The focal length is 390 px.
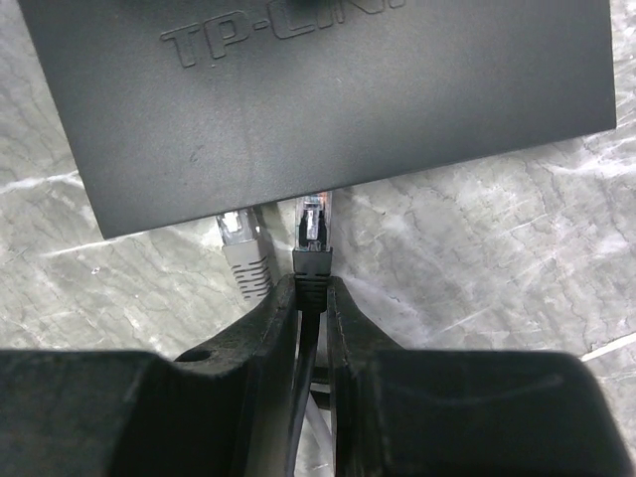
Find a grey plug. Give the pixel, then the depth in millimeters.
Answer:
(243, 252), 135 millimeters

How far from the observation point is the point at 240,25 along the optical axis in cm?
10.8

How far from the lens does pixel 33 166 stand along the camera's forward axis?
154 mm

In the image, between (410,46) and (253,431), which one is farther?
(410,46)

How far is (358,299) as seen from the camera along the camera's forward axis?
0.152 m

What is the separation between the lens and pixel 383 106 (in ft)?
0.357

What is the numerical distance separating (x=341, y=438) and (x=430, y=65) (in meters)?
0.093

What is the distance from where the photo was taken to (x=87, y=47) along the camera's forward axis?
0.115 m

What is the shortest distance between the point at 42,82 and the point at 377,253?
0.141 metres

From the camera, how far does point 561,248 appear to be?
13.8 cm

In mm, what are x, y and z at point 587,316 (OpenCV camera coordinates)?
(97, 30, 143)

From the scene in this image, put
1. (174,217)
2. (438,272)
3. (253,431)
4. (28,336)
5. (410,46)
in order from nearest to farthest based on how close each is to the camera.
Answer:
(253,431), (410,46), (174,217), (438,272), (28,336)

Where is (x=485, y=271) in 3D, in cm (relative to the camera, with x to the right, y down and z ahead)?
(5.9, 1.3, 14.3)

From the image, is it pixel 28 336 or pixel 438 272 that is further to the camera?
pixel 28 336

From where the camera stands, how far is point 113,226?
0.423 feet

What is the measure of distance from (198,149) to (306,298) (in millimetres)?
60

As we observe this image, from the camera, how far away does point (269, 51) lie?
0.109 metres

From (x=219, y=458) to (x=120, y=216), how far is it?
97 millimetres
